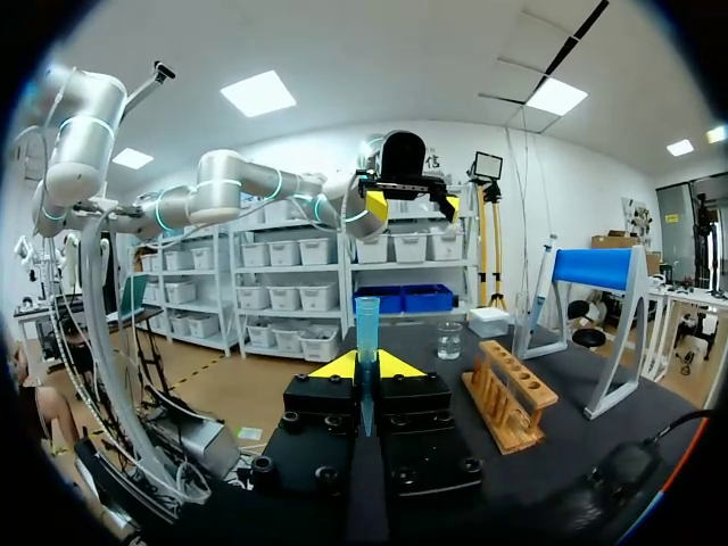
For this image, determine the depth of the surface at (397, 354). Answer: 0.62 metres
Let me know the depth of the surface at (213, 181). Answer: 0.46 metres
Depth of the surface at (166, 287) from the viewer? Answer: 2.27 metres
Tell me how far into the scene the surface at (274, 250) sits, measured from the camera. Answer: 2.16 metres
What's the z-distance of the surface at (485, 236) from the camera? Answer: 1.81 metres
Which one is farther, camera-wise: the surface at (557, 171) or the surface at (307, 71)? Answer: the surface at (557, 171)
